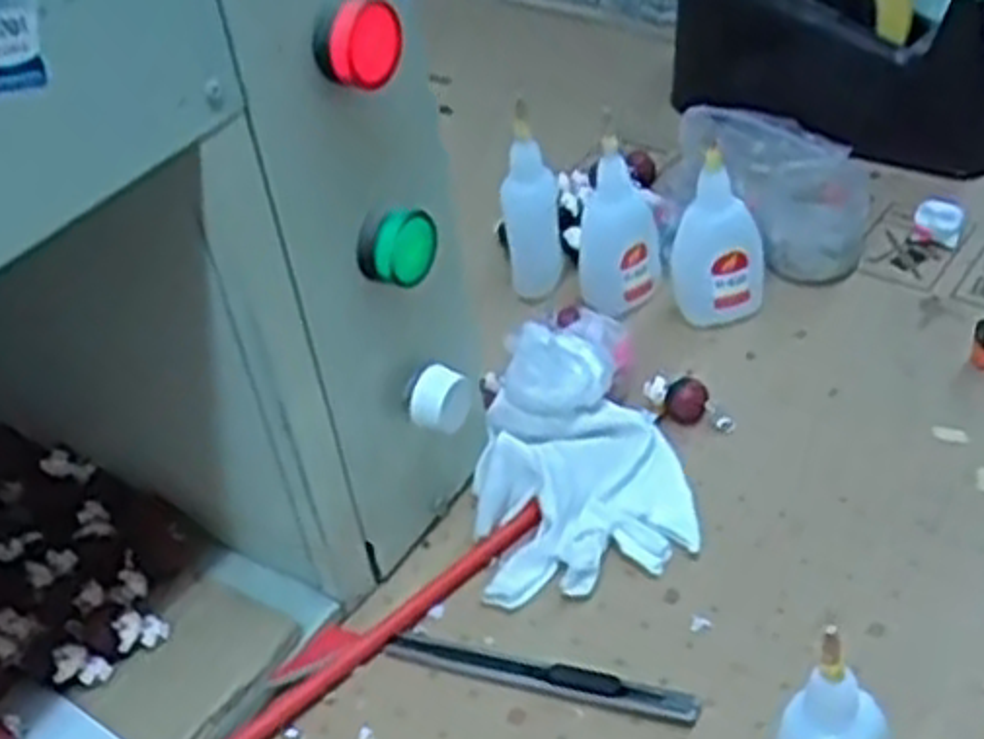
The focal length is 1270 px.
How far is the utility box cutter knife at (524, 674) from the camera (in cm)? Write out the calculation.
Opposite edges: (391, 640), (701, 713)
Physical size across the view: about 11.9 cm
Size in pixels = sqrt((701 - 391)^2 + (713 - 640)^2) = 318 px
Distance = focal length * physical size / size in pixels = 1270 * 11.9 / 318 = 47.5 cm
